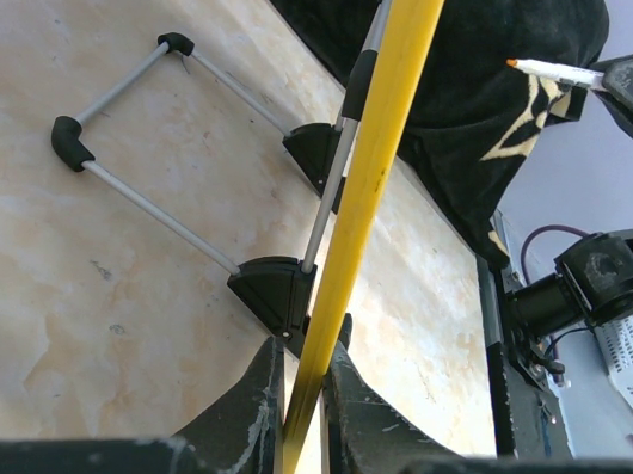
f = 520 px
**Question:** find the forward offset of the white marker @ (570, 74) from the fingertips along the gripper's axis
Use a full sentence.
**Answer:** Along where the gripper points, the separation between its tips and the white marker @ (570, 74) is 22 centimetres.

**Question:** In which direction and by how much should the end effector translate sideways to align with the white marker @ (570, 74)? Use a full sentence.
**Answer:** The horizontal offset in the image from the tool tip to the white marker @ (570, 74) is 17 centimetres to the right.

